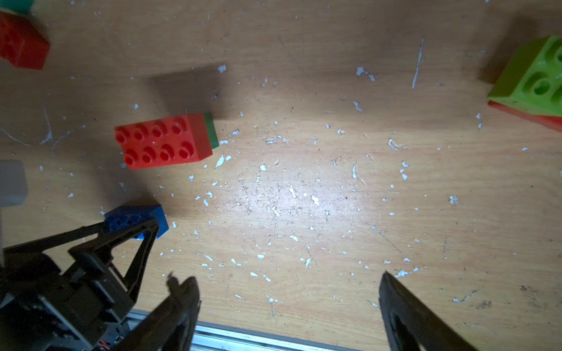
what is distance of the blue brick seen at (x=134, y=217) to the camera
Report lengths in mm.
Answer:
220
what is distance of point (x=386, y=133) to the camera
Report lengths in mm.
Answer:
166
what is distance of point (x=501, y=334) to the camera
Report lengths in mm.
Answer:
208
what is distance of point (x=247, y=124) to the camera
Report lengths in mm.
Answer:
185
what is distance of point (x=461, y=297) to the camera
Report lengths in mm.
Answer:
202
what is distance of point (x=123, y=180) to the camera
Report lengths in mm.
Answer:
234
